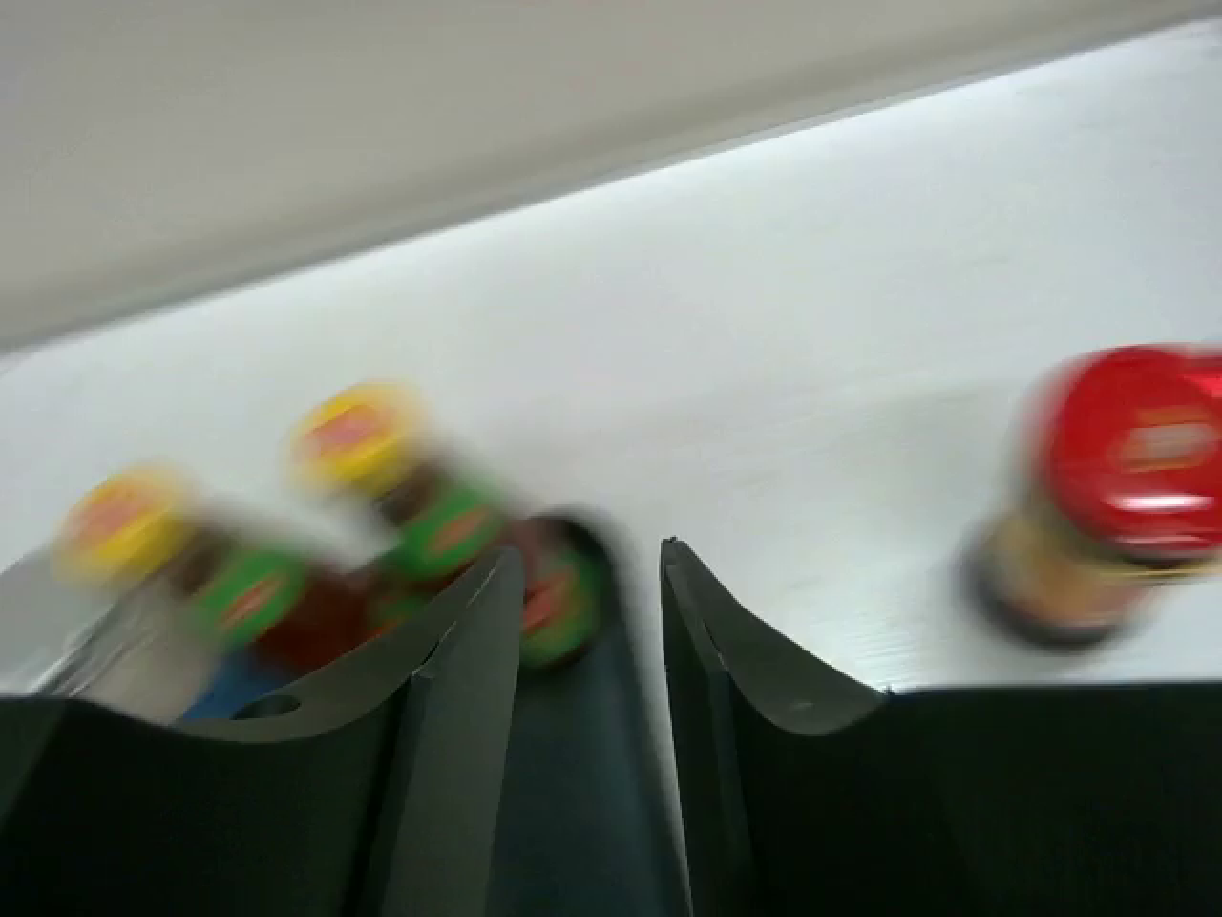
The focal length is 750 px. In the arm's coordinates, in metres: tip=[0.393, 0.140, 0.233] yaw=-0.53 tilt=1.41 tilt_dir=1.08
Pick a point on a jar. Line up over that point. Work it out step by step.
Jar: pixel (1114, 516)
Going straight down, the gripper lands at: (730, 747)
Offset right in the picture: about 0.127 m
Offset up in the picture: about 0.031 m
Picture right, in the arm's axes = (cos(yaw), sin(yaw)) = (cos(-0.53), sin(-0.53)) = (0.863, -0.506)
Picture up, in the arm's axes = (-sin(yaw), cos(yaw)) = (0.506, 0.863)
Move = offset right * picture right + offset up * picture up = 0.127 * (0.863, -0.506) + 0.031 * (0.506, 0.863) = (0.125, -0.038) m
Target = tip + move = (0.393, 0.140) + (0.125, -0.038) = (0.518, 0.102) m
Length of the move = sqrt(0.125^2 + (-0.038)^2) = 0.131 m
Lined up before moving (within 0.02 m)? 0.131 >= 0.02, so no
